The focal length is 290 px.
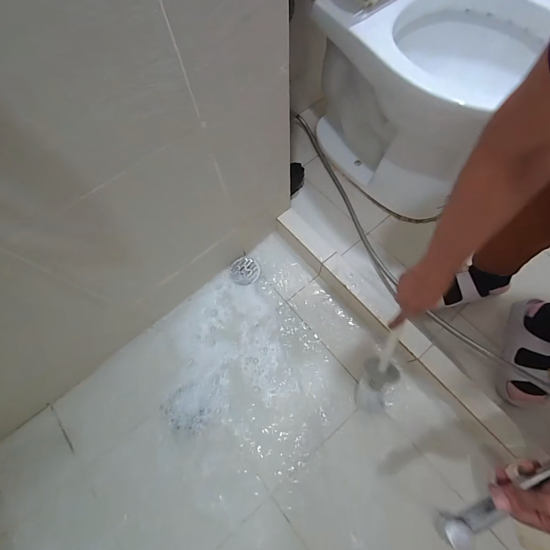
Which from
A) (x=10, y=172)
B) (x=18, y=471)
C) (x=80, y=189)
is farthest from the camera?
(x=18, y=471)

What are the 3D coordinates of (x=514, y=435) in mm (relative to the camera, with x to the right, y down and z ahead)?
(461, 308, 566)

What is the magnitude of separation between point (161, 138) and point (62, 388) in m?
0.650

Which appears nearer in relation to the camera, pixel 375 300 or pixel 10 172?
pixel 10 172

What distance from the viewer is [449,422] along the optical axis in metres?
0.649

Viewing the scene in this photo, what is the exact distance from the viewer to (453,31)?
61.8 cm

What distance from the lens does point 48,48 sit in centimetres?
26.5

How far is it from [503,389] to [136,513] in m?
0.835

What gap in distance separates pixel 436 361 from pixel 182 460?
0.594 m

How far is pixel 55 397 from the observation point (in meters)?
0.702

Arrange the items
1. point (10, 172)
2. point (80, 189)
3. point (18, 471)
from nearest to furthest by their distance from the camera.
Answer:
point (10, 172) → point (80, 189) → point (18, 471)

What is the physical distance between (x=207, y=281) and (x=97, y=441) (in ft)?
1.453

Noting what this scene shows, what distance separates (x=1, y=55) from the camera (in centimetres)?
24.8

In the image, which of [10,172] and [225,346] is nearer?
[10,172]

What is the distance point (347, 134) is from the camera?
892 millimetres

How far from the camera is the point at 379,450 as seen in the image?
0.645 meters

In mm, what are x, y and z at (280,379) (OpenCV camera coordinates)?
(14, 248, 700)

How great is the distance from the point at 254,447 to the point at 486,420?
48.0 centimetres

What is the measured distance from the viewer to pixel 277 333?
0.740m

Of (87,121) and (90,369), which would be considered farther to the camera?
(90,369)

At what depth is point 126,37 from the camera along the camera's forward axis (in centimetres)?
29.2

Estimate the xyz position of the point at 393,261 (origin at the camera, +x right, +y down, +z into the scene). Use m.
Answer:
(0.305, -0.036, 0.758)

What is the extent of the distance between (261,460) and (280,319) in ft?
1.032
